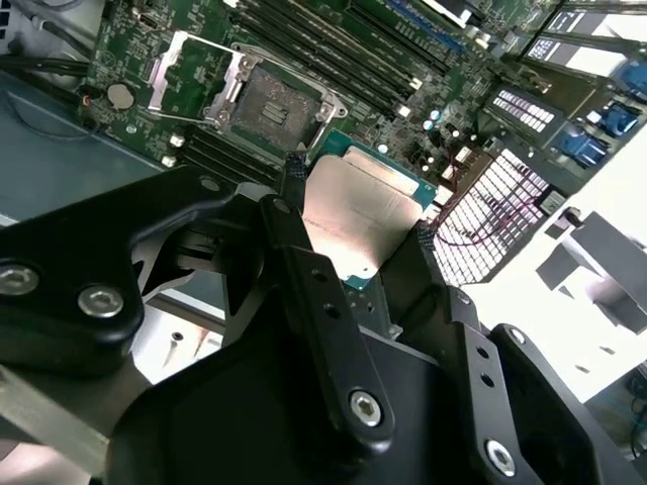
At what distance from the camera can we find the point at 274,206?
0.108m

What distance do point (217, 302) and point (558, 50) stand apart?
0.314m

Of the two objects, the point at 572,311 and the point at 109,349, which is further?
the point at 572,311

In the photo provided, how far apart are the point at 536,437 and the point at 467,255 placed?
0.196 metres

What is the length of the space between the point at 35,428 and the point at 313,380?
0.143ft

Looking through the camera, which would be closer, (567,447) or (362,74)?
(567,447)

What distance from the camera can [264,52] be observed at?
1.001ft

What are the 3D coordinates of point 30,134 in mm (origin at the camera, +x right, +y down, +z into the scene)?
(-217, -79, 296)

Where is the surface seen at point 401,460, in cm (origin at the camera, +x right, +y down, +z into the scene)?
(1.3, 3.6, 6.5)

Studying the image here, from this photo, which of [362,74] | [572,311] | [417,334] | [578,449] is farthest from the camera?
[572,311]

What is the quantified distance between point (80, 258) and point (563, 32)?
0.326 meters

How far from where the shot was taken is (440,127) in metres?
0.333

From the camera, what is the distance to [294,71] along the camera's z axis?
1.016 ft

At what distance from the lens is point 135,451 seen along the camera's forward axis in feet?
0.170

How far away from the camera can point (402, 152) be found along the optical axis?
1.132 feet

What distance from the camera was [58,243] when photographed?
0.069 m

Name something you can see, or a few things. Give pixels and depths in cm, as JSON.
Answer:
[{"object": "cpu", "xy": [354, 216], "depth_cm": 14.5}]

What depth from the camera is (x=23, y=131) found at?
294mm
